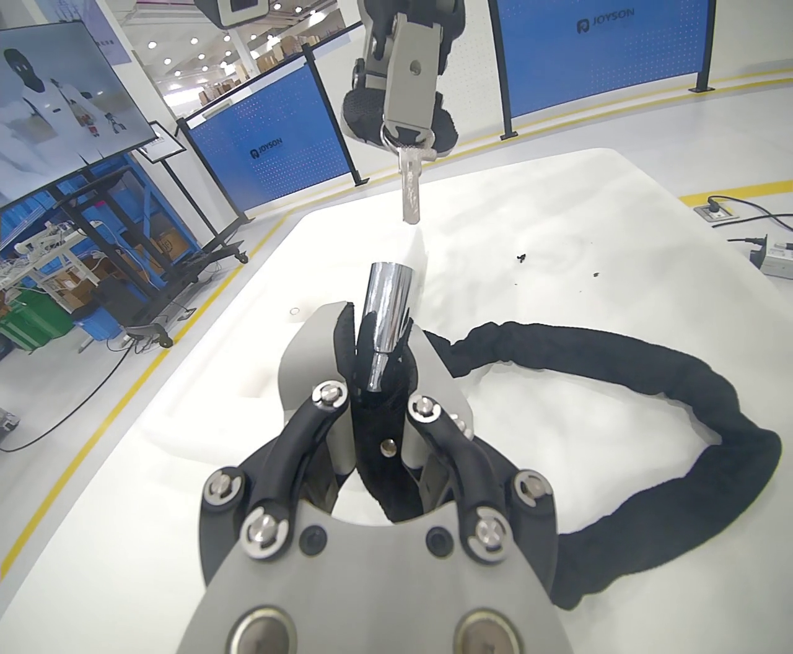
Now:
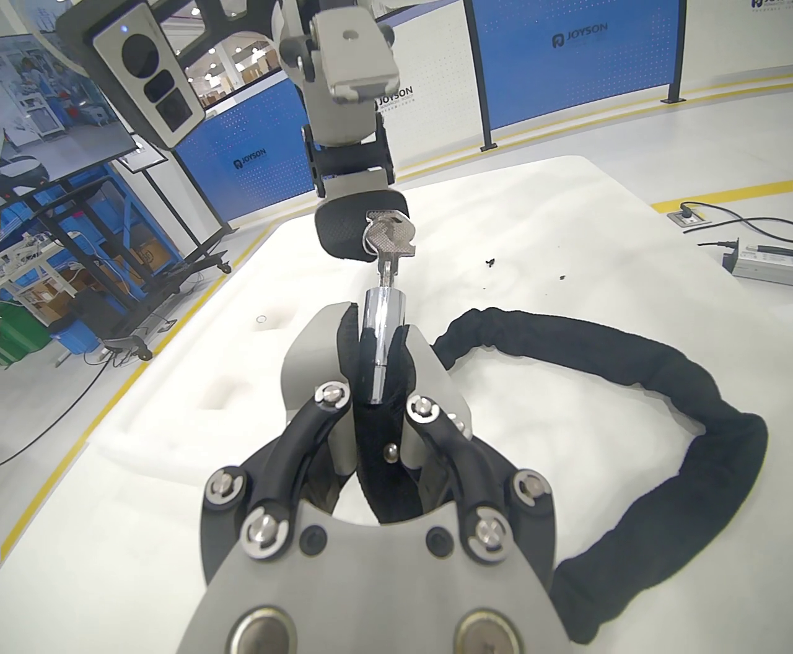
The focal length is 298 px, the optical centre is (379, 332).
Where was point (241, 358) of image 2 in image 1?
[276, 348]
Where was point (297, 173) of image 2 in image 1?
[312, 163]
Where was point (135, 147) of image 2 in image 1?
[154, 137]
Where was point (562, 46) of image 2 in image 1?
[587, 32]
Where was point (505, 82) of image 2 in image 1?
[527, 68]
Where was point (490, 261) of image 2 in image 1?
[521, 256]
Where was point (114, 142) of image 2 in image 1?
[134, 132]
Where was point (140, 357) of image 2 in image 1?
[161, 344]
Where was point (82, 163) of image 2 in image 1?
[103, 153]
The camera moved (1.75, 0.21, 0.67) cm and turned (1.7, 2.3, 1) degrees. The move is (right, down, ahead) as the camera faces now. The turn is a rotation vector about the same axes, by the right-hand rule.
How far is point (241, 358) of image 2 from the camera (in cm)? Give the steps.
Same point in image 1: (276, 348)
Lens distortion: small
Corrected for the turn = (276, 348) rotated by (-1.7, -2.3, -1) degrees = (263, 359)
Parallax in x = 263 - 241 = 22 px
Pixels from centre = 263 - 379 = -116 px
Depth = (focal length * move right - pixels from centre * move ahead) / parallax = (298 * 1.75 - (-116) * 0.67) / 22 = (521.5 - (-77.72)) / 22 = 599.22 / 22 = 27.2 cm
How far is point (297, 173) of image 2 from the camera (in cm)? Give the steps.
Same point in image 1: (312, 163)
Lens distortion: small
Corrected for the turn = (312, 163) rotated by (-1.7, -2.3, -1) degrees = (298, 174)
Parallax in x = 298 - 297 = 1 px, too small to triangulate
Depth by eye ~ 297.6 cm
